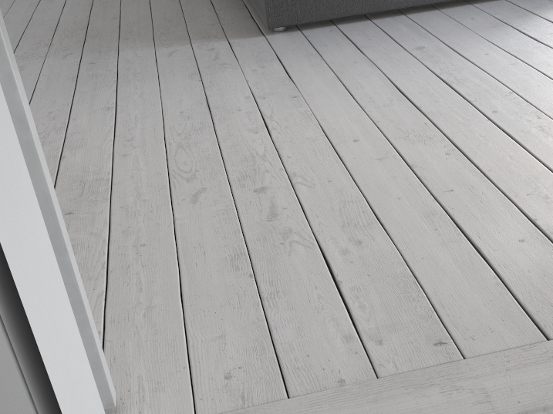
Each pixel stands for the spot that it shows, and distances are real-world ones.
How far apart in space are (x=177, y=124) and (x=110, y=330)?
1084 millimetres

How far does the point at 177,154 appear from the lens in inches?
86.9

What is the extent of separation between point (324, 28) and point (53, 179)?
163 centimetres

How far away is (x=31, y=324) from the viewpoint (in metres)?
0.84

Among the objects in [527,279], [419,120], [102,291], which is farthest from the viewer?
[419,120]

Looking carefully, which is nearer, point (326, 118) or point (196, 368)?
point (196, 368)

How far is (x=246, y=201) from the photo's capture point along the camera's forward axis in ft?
6.26

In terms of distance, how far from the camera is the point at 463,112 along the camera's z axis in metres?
2.27

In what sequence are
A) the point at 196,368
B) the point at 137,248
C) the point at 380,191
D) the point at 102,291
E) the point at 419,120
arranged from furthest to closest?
the point at 419,120 → the point at 380,191 → the point at 137,248 → the point at 102,291 → the point at 196,368

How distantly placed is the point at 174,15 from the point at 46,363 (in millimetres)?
3109

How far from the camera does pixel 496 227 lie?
5.47ft

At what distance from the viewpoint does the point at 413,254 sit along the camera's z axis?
1610 mm

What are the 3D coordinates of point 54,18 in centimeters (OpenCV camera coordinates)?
(-128, -109, 395)

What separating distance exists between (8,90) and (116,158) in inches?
51.0

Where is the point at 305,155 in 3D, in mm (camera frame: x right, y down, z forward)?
(91, -160, 2111)

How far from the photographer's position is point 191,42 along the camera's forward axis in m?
3.26

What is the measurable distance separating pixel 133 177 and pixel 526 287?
119 cm

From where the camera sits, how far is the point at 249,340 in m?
1.41

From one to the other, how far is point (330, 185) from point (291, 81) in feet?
2.84

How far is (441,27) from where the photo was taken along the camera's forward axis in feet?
10.1

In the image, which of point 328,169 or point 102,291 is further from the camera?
point 328,169

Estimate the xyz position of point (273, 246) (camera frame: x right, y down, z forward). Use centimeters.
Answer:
(-1, 10, 170)
